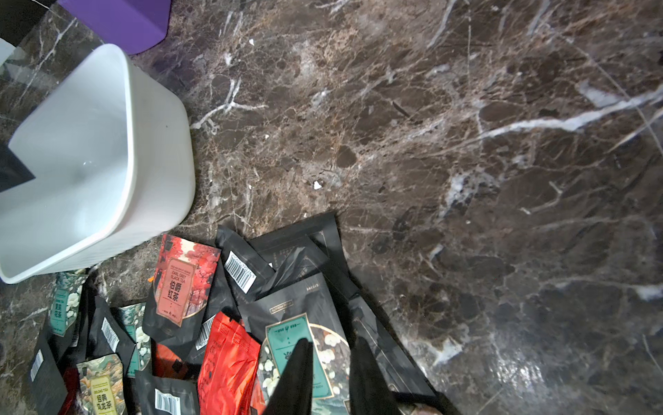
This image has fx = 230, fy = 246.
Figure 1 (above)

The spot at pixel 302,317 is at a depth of 6.2 inches.
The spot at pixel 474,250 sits 5.4 inches from the camera.
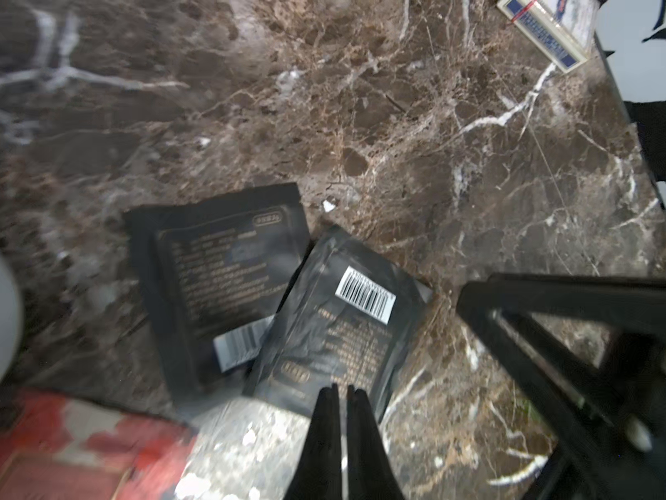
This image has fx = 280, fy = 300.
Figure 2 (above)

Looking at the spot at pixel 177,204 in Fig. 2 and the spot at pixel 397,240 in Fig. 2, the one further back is the spot at pixel 397,240 in Fig. 2.
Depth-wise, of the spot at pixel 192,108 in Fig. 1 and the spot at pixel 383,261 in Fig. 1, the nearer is the spot at pixel 383,261 in Fig. 1.
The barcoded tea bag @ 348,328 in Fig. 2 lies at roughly 6.1 inches from the camera.
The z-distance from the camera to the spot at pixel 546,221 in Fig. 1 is 5.0 inches.
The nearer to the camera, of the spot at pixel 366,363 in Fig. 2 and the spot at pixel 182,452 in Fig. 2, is the spot at pixel 182,452 in Fig. 2.
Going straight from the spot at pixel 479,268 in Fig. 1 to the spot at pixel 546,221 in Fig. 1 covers 1.6 inches.
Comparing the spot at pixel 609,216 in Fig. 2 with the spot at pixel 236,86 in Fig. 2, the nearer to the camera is the spot at pixel 236,86 in Fig. 2.
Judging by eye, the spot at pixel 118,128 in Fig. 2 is 5.1 inches from the camera.
